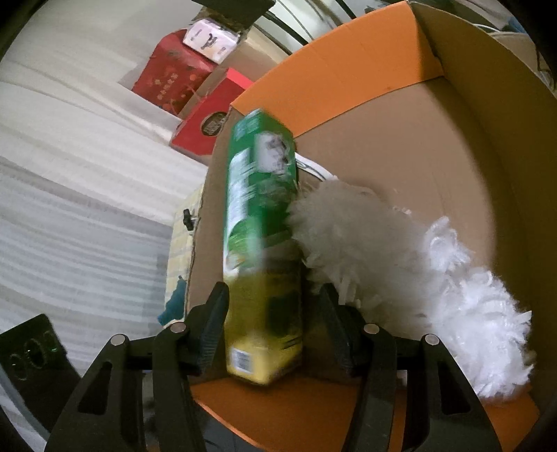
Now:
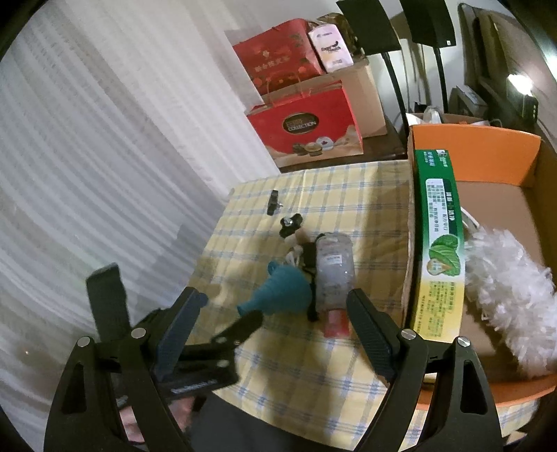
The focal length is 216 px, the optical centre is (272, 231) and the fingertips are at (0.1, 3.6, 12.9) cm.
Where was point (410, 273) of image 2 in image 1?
[198, 275]
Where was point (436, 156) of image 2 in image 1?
[245, 123]
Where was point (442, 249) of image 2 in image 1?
[237, 239]
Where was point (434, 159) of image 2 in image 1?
[243, 128]
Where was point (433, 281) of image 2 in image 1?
[232, 274]
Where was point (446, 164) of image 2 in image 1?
[258, 125]
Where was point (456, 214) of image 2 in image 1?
[257, 188]
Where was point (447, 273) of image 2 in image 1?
[243, 265]
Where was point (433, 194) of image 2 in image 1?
[235, 175]
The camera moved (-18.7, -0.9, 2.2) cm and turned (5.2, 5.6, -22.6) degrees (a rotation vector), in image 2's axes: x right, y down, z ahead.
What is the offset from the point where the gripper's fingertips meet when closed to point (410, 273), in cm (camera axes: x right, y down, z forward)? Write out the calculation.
Same point in image 1: (198, 275)
Lens distortion: too large to triangulate
Estimated depth: about 13.0 cm
Right of the camera: about 9.9 cm
Down from the camera: about 3.0 cm
From the fingertips = (right, down, depth) - fingertips = (9.9, 3.0, 13.0) - (0.1, 3.6, 12.9) = (9.8, -0.6, 0.1) cm
Between the fingers? no
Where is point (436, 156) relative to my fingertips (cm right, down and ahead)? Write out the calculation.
Same point in image 1: (245, 123)
Lens distortion: too large to triangulate
Estimated depth: about 17.4 cm
Right of the camera: about 17.9 cm
Down from the camera: about -8.3 cm
From the fingertips = (right, down, depth) - fingertips = (17.9, -8.3, 17.4) - (0.1, 3.6, 12.9) = (17.8, -11.9, 4.5) cm
Between the fingers? no
